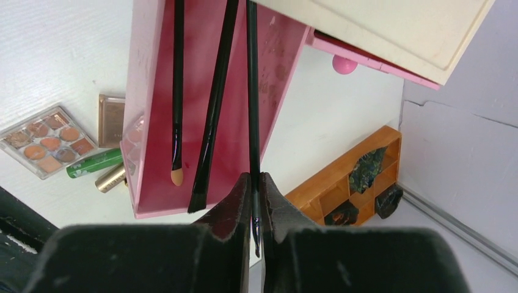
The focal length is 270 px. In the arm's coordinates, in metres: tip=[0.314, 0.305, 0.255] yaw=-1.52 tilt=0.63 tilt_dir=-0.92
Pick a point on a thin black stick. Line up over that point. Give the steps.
Thin black stick: at (200, 187)
Spot straight below the gripper: (155, 73)
Offset right in the image: about -0.026 m (measured parallel to the ground, though from here the point appears right of the landing spot)
Offset up in the image: about -0.008 m
Image right, in the arm's axes = (cos(yaw), sin(yaw)) = (cos(-1.52), sin(-1.52)) = (0.051, -0.999)
Image up, in the arm's axes = (-sin(yaw), cos(yaw)) = (0.999, 0.051)
Move = offset right * image right + offset up * image up = -0.026 * (0.051, -0.999) + (-0.008) * (0.999, 0.051) = (-0.009, 0.026) m
Goal = tip + move = (0.314, 0.305) + (-0.009, 0.026) = (0.305, 0.331) m
Distance to move = sqrt((-0.009)^2 + 0.026^2) = 0.028 m
Lined up before moving (within 0.02 m)? 0.028 >= 0.02, so no
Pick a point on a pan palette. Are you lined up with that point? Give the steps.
Pan palette: at (46, 141)
Spot straight below the gripper: (155, 73)
Offset right in the image: about -0.133 m
Offset up in the image: about -0.058 m
Image right, in the arm's axes = (cos(yaw), sin(yaw)) = (cos(-1.52), sin(-1.52)) = (0.051, -0.999)
Image up, in the arm's axes = (-sin(yaw), cos(yaw)) = (0.999, 0.051)
Move = offset right * image right + offset up * image up = -0.133 * (0.051, -0.999) + (-0.058) * (0.999, 0.051) = (-0.065, 0.130) m
Goal = tip + move = (0.314, 0.305) + (-0.065, 0.130) = (0.249, 0.435) m
Distance to move = sqrt((-0.065)^2 + 0.130^2) = 0.145 m
Lined up (within 0.02 m)? 0.145 >= 0.02, so no
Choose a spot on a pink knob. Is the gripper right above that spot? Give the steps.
Pink knob: at (344, 65)
Spot straight below the gripper: (155, 73)
Offset right in the image: about 0.102 m
Offset up in the image: about 0.041 m
Image right, in the arm's axes = (cos(yaw), sin(yaw)) = (cos(-1.52), sin(-1.52)) = (0.051, -0.999)
Image up, in the arm's axes = (-sin(yaw), cos(yaw)) = (0.999, 0.051)
Move = offset right * image right + offset up * image up = 0.102 * (0.051, -0.999) + 0.041 * (0.999, 0.051) = (0.046, -0.100) m
Goal = tip + move = (0.314, 0.305) + (0.046, -0.100) = (0.360, 0.205) m
Distance to move = sqrt(0.046^2 + (-0.100)^2) = 0.110 m
Lined up (within 0.02 m)? 0.110 >= 0.02, so no
